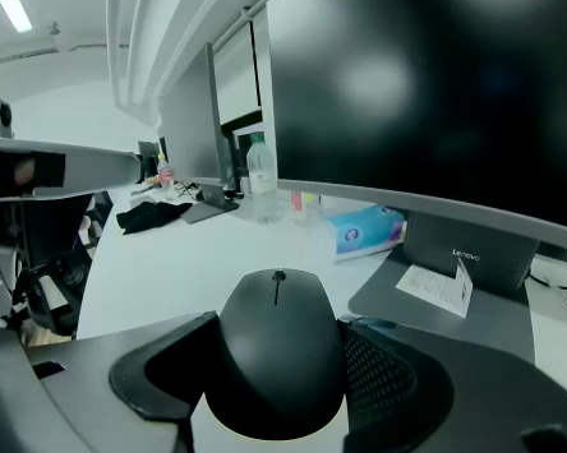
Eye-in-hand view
1. how far past the mouse at (277, 352) is point (137, 134), depth-wise
220.0 centimetres
2. How far does the camera sit from point (369, 172)?
18.9 centimetres
3. how far away is the mouse at (277, 352) from point (234, 250)
30.4 centimetres
4. Estimate the distance from the camera to point (202, 303).
24.1 centimetres
5. So how far away from us is point (234, 250) in this picture?
36.9 centimetres
6. Quick one: point (326, 66) nearer the lens than point (139, 121)?
yes
7. Point (326, 66) is how far from point (139, 121)?
333.1 centimetres
